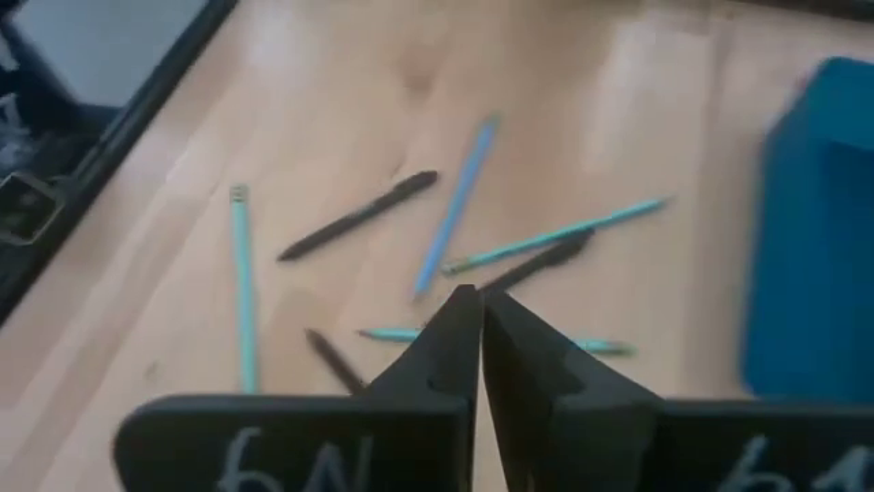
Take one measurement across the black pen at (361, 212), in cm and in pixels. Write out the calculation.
True span ≈ 14.2 cm
Edges: (277, 259), (436, 172)
Span in pixels = √((436 - 277)² + (259 - 172)²) = 181 px
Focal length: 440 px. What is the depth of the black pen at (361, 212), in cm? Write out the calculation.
Depth = focal length · true span / span in pixels = 440 · 14.2 / 181 = 34.5 cm
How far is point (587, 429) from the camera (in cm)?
4.7
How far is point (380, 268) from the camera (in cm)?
32.9
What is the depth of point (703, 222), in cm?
34.0
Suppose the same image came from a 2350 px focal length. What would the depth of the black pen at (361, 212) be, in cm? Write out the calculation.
Depth = focal length · true span / span in pixels = 2350 · 14.2 / 181 = 184.4 cm
